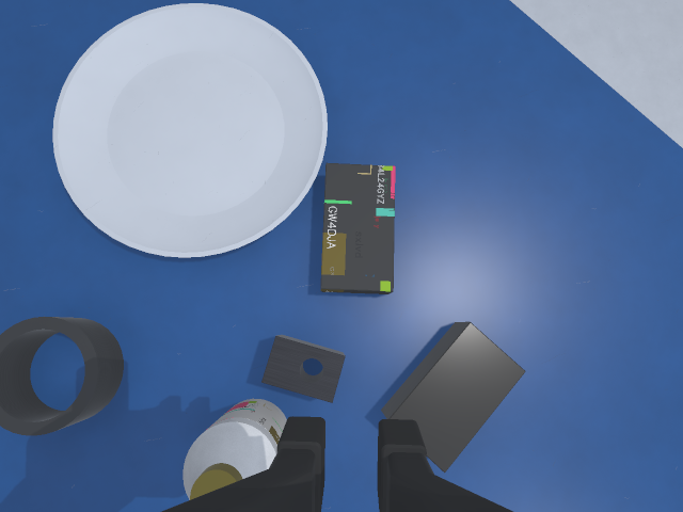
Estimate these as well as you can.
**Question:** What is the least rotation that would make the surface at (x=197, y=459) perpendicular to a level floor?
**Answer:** about 35 degrees

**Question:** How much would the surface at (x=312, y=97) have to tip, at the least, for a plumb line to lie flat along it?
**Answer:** about 65 degrees

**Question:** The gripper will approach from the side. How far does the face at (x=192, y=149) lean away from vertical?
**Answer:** about 90 degrees

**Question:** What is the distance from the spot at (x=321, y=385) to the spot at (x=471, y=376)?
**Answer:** about 13.1 centimetres

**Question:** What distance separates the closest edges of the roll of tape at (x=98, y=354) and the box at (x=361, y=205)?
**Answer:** about 19.9 centimetres

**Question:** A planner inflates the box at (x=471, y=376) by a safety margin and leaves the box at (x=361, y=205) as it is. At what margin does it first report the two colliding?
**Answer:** about 6.8 centimetres

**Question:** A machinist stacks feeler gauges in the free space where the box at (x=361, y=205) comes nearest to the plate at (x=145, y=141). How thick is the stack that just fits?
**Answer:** about 0.6 centimetres

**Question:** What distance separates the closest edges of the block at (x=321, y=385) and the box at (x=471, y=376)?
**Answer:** about 5.0 centimetres

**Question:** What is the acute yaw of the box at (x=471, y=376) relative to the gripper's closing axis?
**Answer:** about 49 degrees

